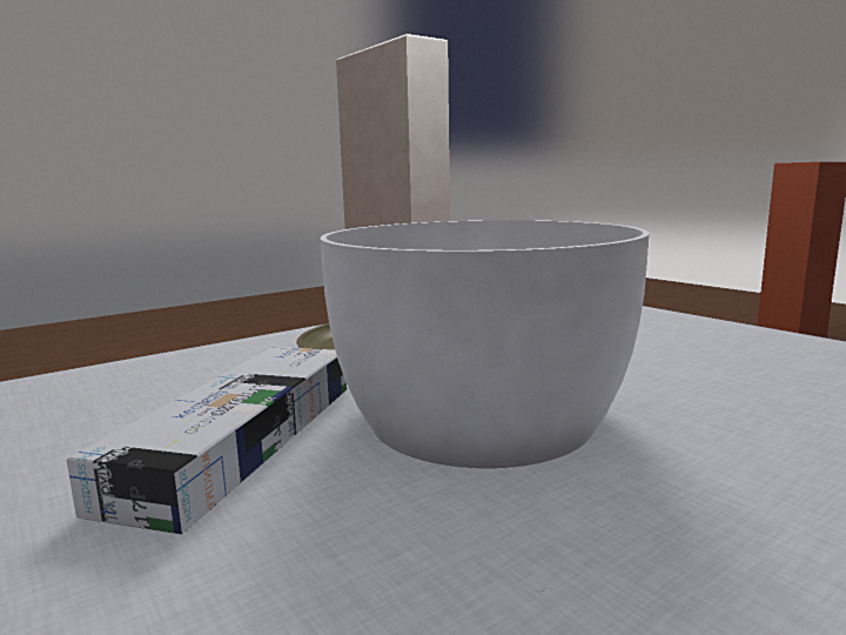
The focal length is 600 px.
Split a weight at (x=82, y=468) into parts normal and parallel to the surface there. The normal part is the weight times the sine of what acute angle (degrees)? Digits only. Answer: 0
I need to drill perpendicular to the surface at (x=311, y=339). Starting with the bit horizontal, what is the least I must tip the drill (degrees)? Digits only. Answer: 61
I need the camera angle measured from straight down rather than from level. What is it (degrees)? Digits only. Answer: 77
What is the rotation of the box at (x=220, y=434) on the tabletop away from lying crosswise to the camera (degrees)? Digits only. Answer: 74
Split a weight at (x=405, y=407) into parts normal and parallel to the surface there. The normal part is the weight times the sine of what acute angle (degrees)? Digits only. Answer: 15
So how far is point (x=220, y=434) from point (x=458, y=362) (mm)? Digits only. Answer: 105
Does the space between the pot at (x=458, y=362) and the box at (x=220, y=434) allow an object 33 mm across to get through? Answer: No
